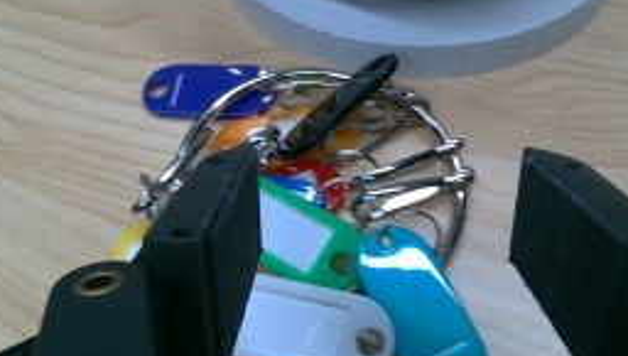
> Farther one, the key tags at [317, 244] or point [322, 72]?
point [322, 72]
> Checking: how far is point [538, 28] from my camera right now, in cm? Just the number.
18
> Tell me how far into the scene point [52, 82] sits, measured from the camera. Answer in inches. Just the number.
8
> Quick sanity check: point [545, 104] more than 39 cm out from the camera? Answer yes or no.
No
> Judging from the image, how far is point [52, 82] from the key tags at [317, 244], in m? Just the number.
0.12
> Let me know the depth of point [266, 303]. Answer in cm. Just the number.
13
